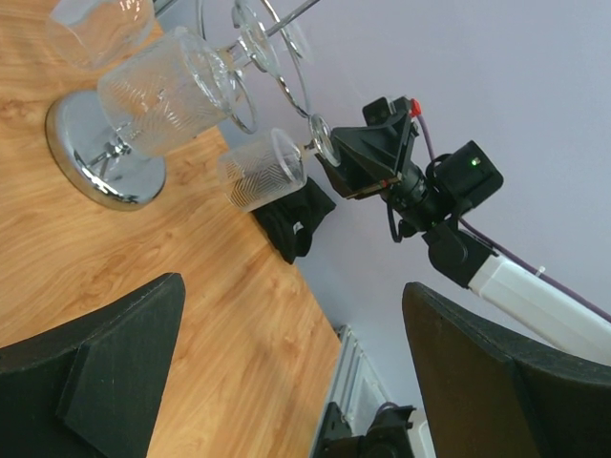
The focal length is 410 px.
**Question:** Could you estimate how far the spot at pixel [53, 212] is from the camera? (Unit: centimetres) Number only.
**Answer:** 38.3

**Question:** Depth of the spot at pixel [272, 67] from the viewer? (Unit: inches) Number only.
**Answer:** 11.1

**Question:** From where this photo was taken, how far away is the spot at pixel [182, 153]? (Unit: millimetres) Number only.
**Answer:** 603

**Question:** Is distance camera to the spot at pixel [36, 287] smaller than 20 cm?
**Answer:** nope

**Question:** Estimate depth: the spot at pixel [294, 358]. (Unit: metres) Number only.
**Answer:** 0.654

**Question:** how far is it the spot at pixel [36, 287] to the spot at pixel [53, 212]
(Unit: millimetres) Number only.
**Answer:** 79

